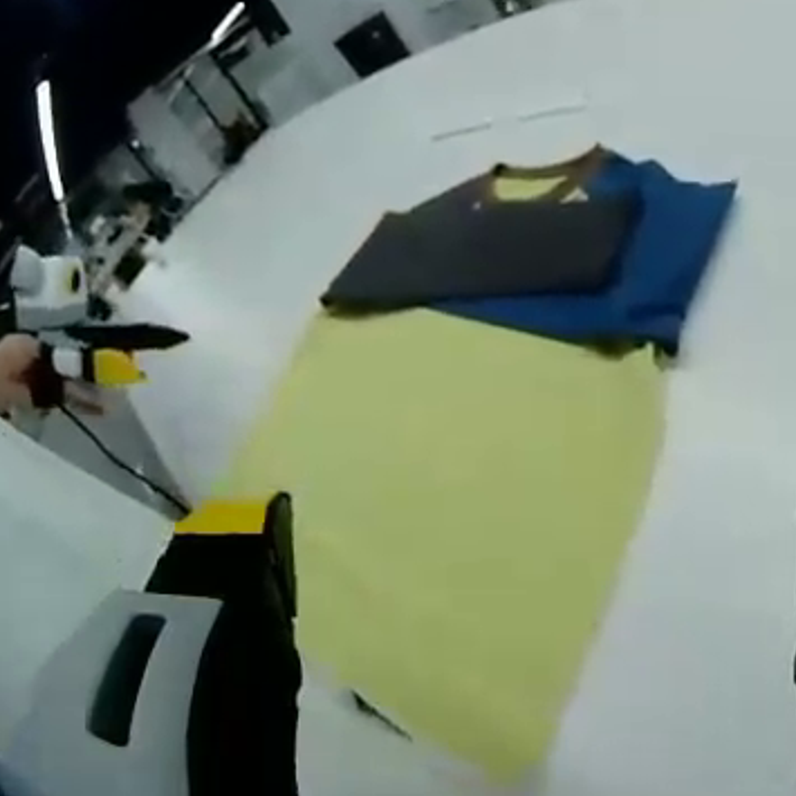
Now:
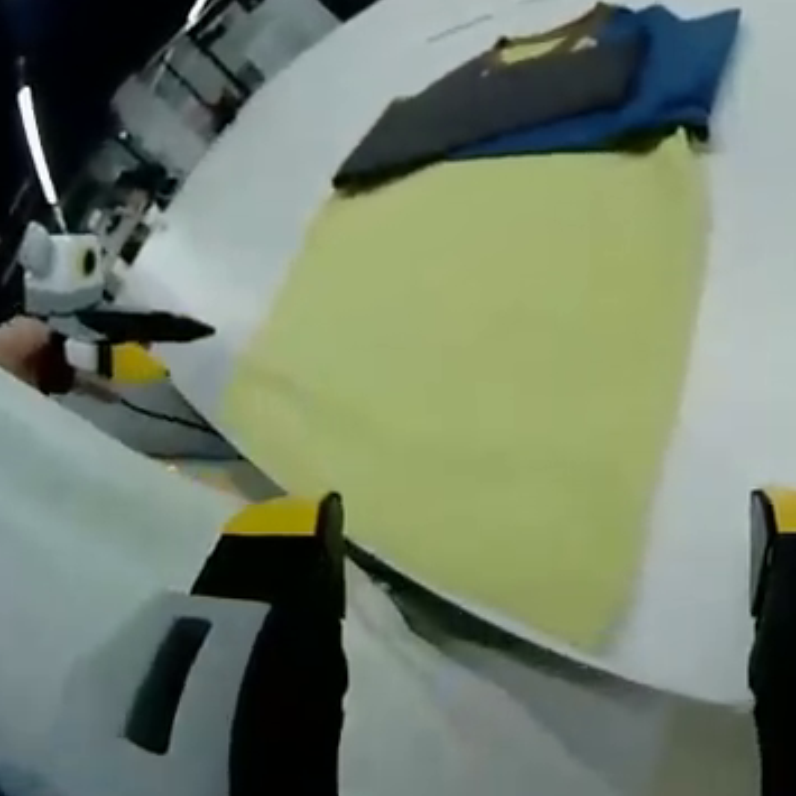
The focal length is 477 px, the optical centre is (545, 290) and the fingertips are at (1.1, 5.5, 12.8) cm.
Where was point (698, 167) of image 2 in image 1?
[662, 383]
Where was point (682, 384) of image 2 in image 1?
[609, 605]
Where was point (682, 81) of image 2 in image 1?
[663, 274]
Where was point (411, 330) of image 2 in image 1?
[381, 495]
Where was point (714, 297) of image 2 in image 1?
[650, 531]
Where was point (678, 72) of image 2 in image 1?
[660, 260]
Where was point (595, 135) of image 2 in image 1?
[571, 326]
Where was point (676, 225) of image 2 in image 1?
[629, 449]
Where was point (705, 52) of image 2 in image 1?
[691, 239]
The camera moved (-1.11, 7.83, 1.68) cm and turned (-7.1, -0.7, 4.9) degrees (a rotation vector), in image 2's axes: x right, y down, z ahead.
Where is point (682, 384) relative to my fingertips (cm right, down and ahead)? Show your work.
Match in image 1: (609, 605)
Lens distortion: too large to triangulate
Depth by eye: about 17.5 cm
Right of the camera: about 5.3 cm
Down from the camera: about 3.6 cm
Offset = (right, down, depth) - fingertips = (5.3, 3.6, 17.5) - (1.1, 5.5, 12.8) = (4.2, -1.9, 4.7) cm
Is that point where the fingertips would close? no
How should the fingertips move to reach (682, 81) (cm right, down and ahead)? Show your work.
Match in image 1: (663, 274)
Lens distortion: too large to triangulate
Depth by eye: about 25.8 cm
Right of the camera: about 8.3 cm
Down from the camera: about -12.5 cm
Offset = (right, down, depth) - fingertips = (8.3, -12.5, 25.8) - (1.1, 5.5, 12.8) = (7.2, -18.0, 13.0) cm
Is that point where the fingertips would close? no
